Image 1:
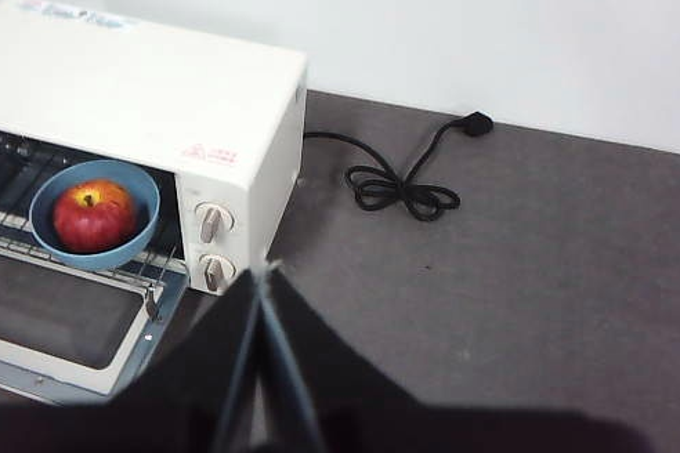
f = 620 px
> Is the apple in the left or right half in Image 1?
left
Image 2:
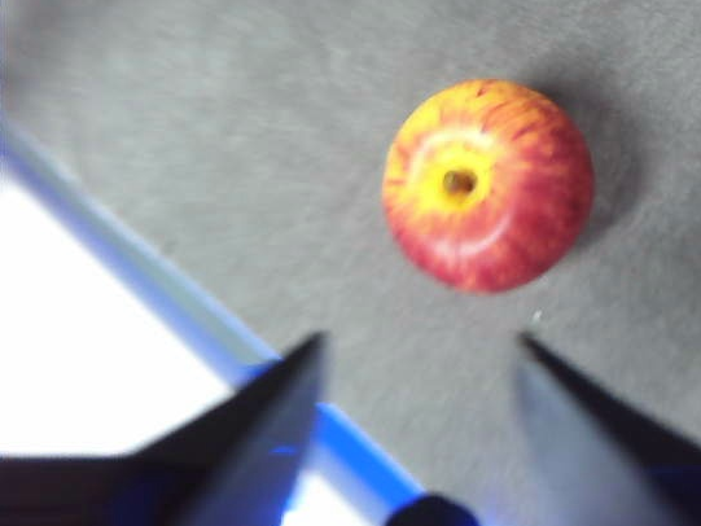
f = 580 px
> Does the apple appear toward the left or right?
right
